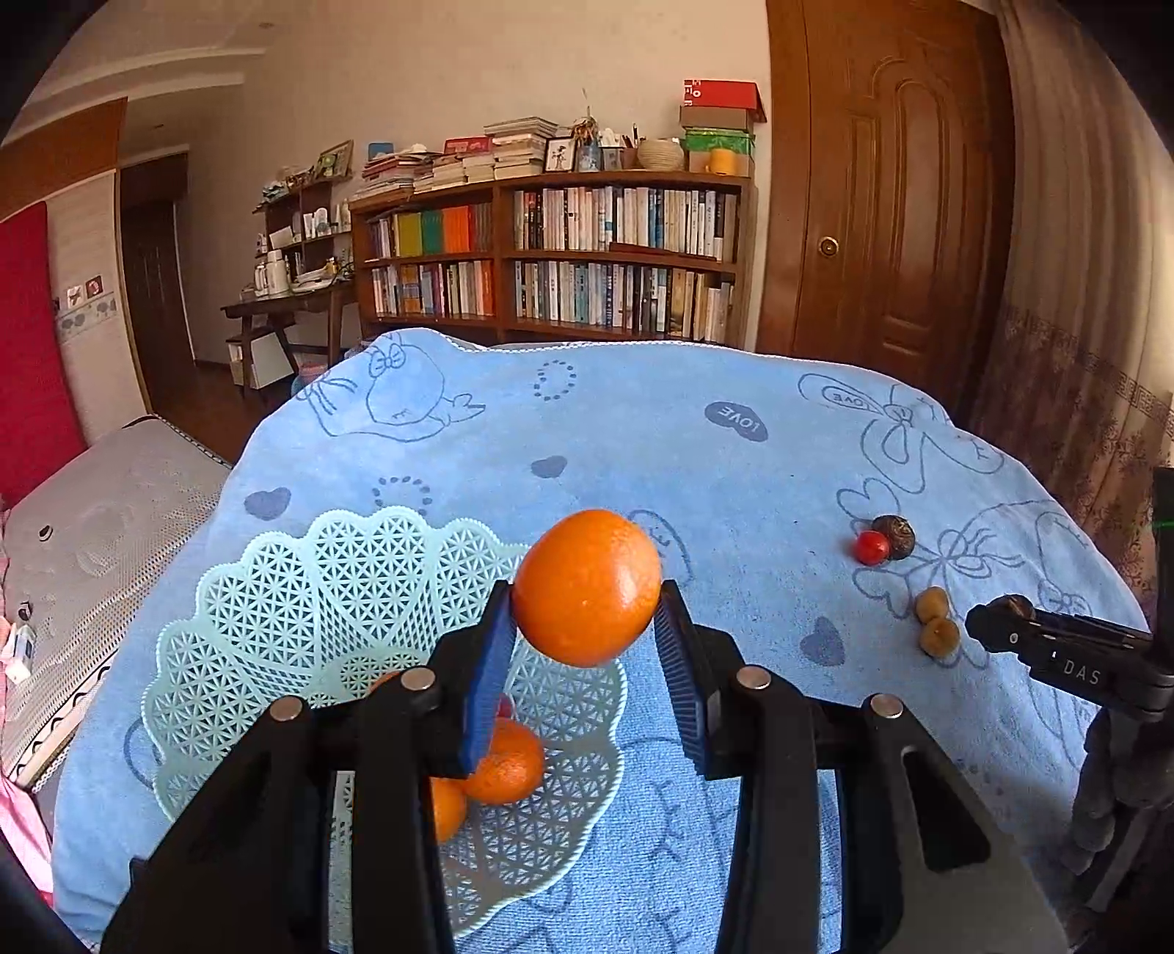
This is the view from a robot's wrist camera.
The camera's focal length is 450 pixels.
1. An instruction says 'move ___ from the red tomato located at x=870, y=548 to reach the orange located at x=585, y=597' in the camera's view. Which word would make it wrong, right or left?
right
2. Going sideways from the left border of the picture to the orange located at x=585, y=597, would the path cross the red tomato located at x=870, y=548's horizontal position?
no
